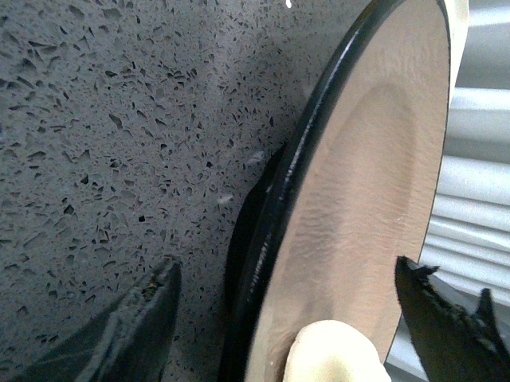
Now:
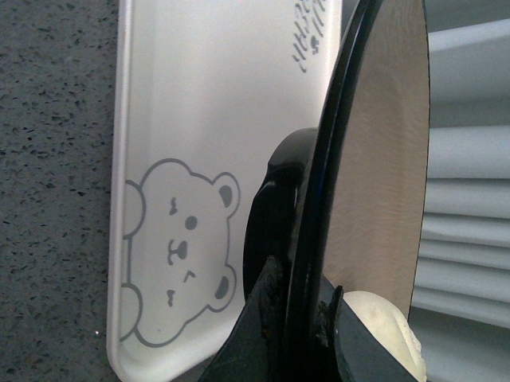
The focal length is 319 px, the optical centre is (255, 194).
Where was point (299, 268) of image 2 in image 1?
on the gripper
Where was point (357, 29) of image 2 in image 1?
on the gripper
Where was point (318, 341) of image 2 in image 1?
on the gripper
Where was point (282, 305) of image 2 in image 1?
on the gripper
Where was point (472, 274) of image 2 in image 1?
out of view
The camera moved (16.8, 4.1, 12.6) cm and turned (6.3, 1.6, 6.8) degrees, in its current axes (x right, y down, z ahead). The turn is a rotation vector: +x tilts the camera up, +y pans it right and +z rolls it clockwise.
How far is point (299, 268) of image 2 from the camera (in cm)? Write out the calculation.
In image 1: it moves with the camera, so can't triangulate
Estimated depth ≈ 6.7 cm
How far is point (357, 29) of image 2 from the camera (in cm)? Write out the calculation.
In image 1: it moves with the camera, so can't triangulate
Estimated depth ≈ 7.1 cm
